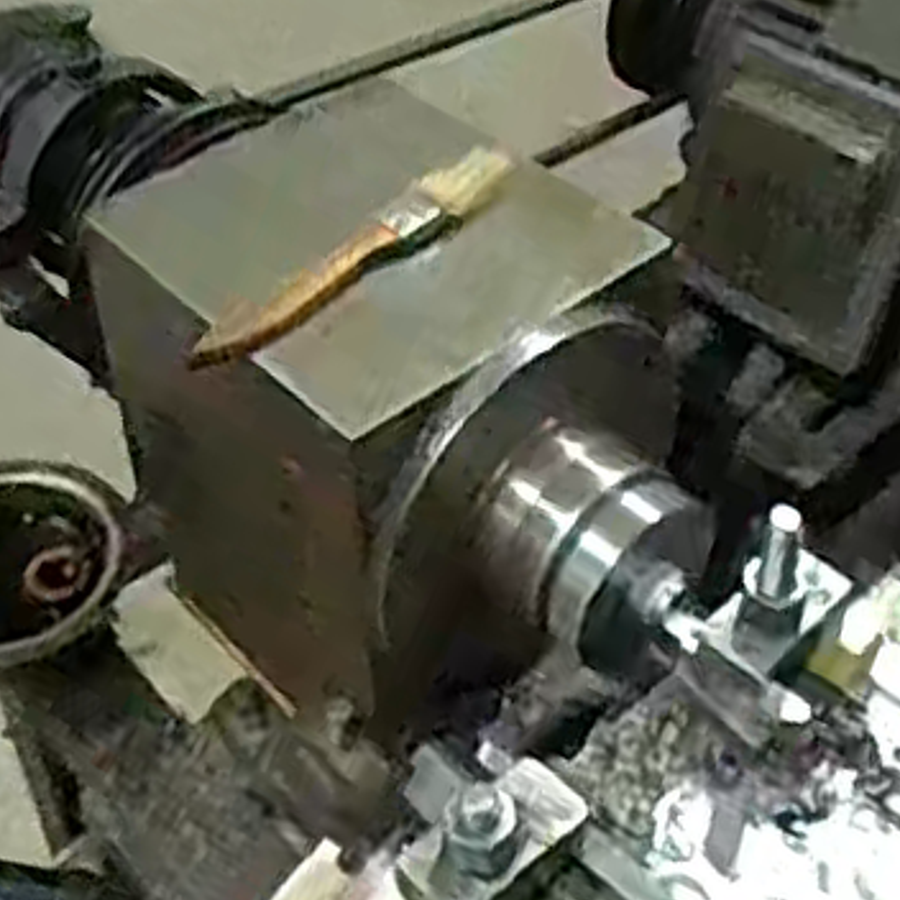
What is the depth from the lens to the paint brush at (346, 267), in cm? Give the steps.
Opposite edges: (206, 368), (507, 153)
True span across the view ≈ 13.5 cm
Span in pixels = sqrt((507 - 206)^2 + (368 - 153)^2) = 370 px
Focal length ≈ 1470 px
Depth = focal length * true span / span in pixels = 1470 * 13.5 / 370 = 53.6 cm
